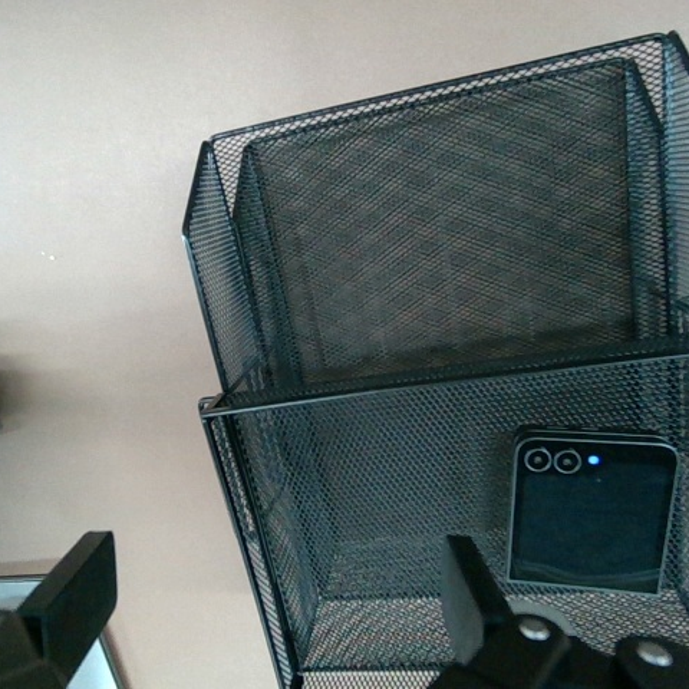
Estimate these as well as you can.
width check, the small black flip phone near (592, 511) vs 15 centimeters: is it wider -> no
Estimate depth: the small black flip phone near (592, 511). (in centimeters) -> roughly 26.3 centimeters
